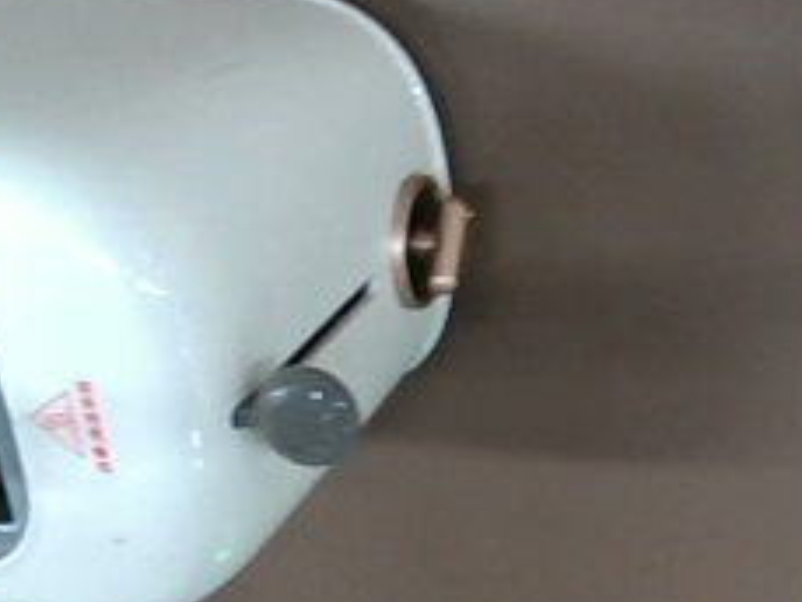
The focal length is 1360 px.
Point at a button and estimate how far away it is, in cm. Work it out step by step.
Position in the image: (299, 411)
Opposite edges: (261, 385), (351, 445)
Size in the image = sqrt((351 - 261)^2 + (445 - 385)^2) = 108 px
Real size ≈ 2.4 cm
Depth = focal length * real size / size in the image = 1360 * 2.4 / 108 = 30.2 cm
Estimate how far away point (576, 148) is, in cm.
41.3
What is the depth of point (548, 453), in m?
0.471
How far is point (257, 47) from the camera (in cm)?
35.5
